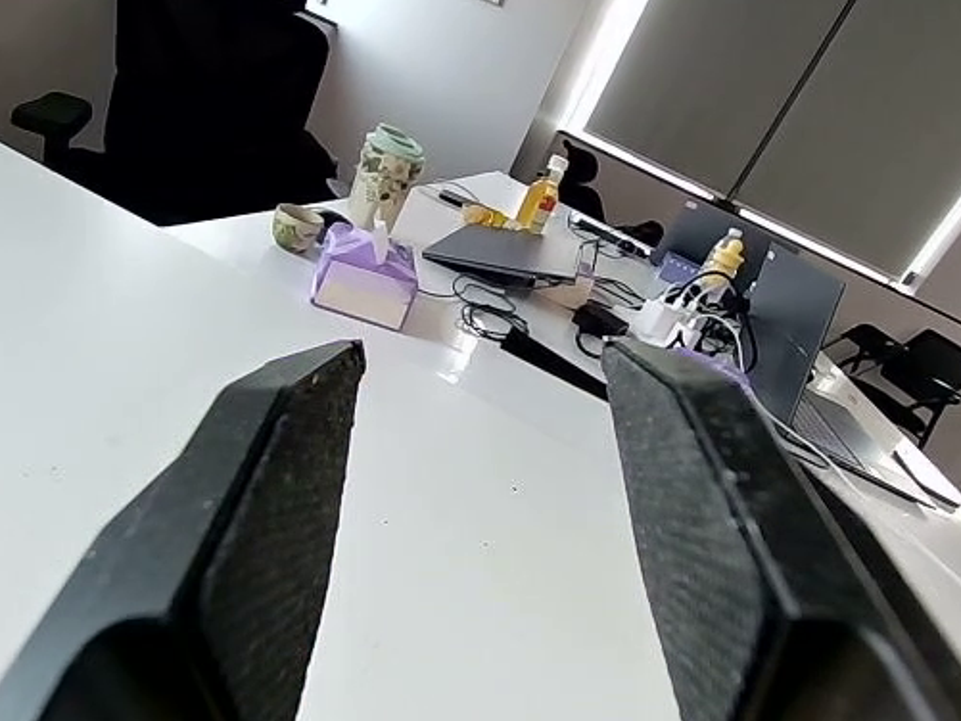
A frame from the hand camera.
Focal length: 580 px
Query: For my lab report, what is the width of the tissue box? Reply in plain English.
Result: It measures about 10.0 centimetres.
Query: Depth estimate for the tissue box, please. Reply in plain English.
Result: Its depth is about 58.2 centimetres.
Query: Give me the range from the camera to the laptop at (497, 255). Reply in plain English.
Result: Approximately 89.8 centimetres.
